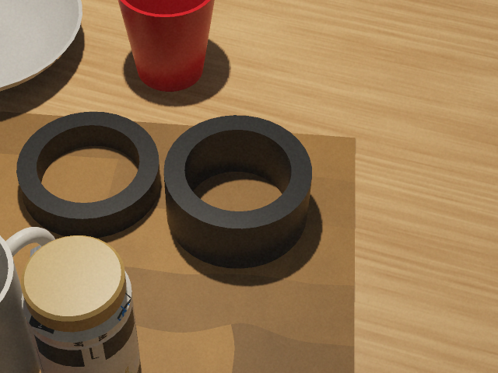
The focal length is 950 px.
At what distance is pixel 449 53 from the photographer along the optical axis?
32.48 inches

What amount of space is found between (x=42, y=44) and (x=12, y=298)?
330 mm

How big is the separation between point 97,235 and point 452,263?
0.846 ft

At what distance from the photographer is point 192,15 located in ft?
2.347

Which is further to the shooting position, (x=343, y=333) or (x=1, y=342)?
(x=343, y=333)

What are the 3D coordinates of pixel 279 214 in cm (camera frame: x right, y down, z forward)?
(2.1, 1.9, 64.7)

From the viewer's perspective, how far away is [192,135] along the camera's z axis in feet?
2.264

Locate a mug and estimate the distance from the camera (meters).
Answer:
(10, 305), 0.540 meters

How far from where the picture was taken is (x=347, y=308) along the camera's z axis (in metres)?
0.656

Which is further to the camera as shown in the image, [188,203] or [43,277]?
[188,203]

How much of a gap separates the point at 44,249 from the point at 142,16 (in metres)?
0.247

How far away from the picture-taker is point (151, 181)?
69.3 cm

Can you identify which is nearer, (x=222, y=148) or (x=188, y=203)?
(x=188, y=203)

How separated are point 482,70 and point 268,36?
18.7 centimetres

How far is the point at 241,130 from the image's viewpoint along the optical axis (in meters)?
0.696

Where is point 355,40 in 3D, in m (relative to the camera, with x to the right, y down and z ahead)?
(0.094, -0.128, 0.832)

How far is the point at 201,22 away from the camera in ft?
2.400

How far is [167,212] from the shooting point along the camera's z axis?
0.686 metres
